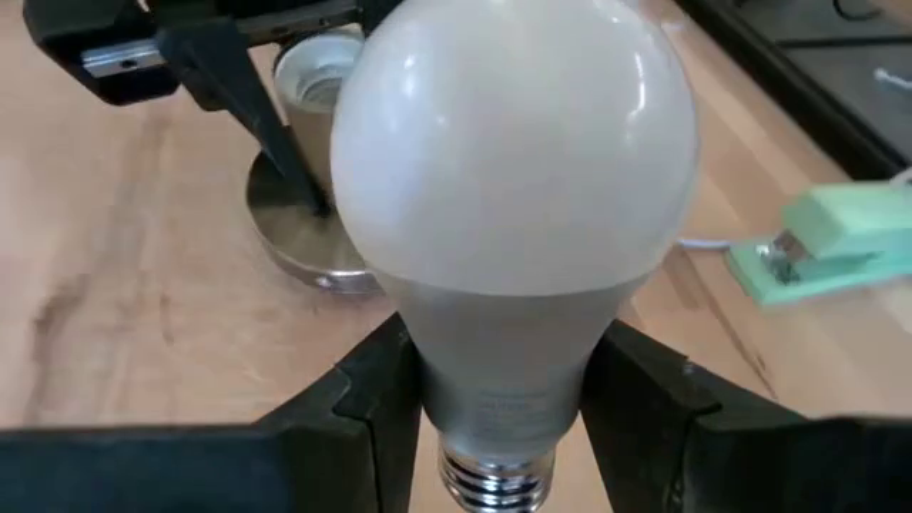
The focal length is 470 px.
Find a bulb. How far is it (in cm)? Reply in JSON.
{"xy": [515, 127], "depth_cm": 5.5}
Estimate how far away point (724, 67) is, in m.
0.37
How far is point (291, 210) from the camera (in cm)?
20.7
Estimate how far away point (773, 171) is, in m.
0.29
